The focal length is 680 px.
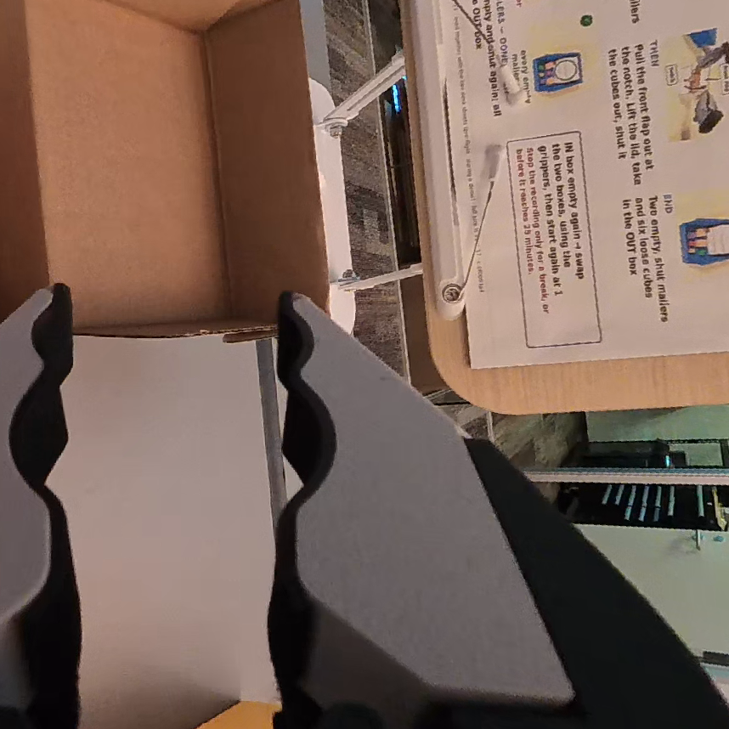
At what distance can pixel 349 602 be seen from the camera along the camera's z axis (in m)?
0.07

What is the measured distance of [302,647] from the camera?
0.07 m

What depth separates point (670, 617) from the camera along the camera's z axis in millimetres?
4215

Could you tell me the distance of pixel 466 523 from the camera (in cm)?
8.6

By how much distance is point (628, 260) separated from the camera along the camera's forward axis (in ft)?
1.49

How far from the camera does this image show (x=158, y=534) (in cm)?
37.4

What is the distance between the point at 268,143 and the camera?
0.32 meters

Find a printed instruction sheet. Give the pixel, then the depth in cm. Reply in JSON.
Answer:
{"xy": [711, 99], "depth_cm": 45.0}

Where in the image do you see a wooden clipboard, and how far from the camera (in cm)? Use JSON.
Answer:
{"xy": [517, 381], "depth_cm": 45.7}

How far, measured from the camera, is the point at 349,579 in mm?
76
